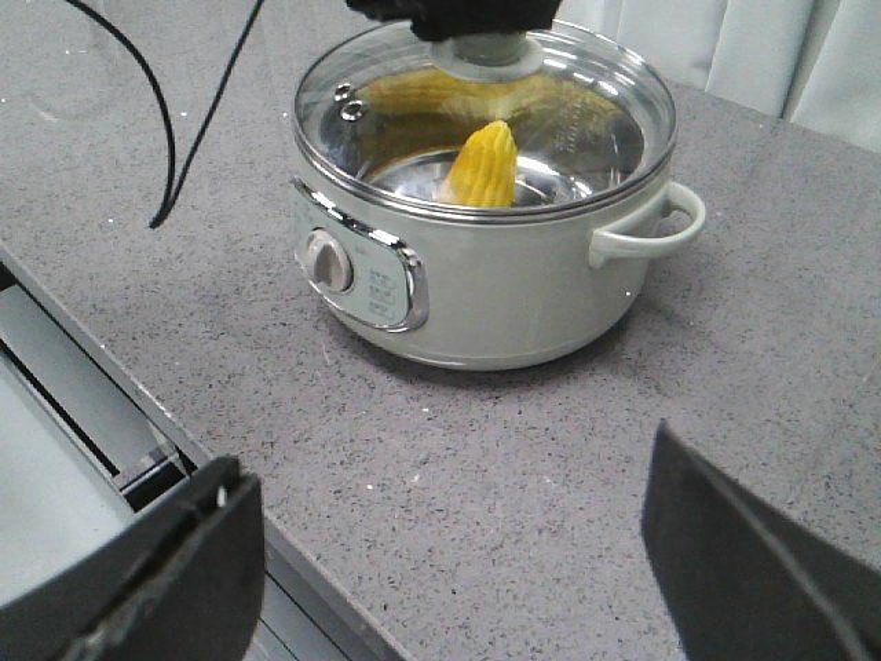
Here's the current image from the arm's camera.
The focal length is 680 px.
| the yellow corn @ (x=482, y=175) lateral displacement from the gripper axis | 2.5 centimetres to the right |
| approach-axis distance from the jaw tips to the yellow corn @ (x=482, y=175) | 36.1 centimetres |
